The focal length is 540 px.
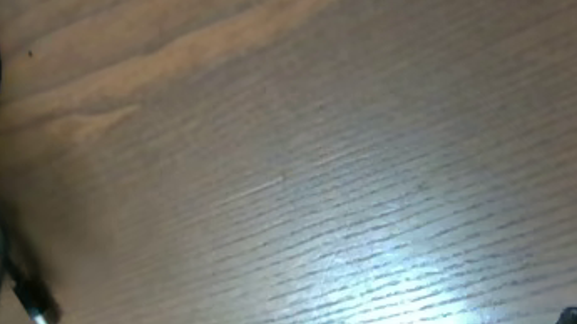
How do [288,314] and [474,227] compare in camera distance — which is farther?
[288,314]

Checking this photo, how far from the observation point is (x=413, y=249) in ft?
0.788

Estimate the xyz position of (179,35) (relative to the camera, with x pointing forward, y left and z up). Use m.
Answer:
(0.245, 0.049, 0.057)

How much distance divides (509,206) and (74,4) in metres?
0.215

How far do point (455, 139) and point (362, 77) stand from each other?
46 millimetres

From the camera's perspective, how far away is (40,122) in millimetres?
273

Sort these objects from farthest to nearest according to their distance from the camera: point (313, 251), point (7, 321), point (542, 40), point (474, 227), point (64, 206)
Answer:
point (7, 321) → point (64, 206) → point (313, 251) → point (474, 227) → point (542, 40)

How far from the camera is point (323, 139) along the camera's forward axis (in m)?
0.240

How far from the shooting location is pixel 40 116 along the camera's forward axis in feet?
0.894

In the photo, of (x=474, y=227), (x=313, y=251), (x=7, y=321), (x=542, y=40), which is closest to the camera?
(x=542, y=40)

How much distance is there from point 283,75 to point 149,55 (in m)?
0.065

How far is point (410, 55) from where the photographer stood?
0.733 feet

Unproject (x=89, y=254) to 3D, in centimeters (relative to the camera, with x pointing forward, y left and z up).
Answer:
(28.4, 10.7, -5.0)

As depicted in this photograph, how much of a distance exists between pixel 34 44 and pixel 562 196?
0.250 metres

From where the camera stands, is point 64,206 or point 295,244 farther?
point 64,206

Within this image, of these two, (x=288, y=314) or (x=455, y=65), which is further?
(x=288, y=314)

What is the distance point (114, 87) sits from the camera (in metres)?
0.259

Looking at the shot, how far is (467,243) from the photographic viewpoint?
0.767ft

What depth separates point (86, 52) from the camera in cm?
25.9

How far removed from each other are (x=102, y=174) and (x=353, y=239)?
12.9 cm

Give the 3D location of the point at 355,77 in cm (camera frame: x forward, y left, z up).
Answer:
(23.1, -2.8, 3.5)

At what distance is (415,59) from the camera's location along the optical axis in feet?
0.733

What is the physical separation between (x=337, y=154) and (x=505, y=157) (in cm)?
6.8
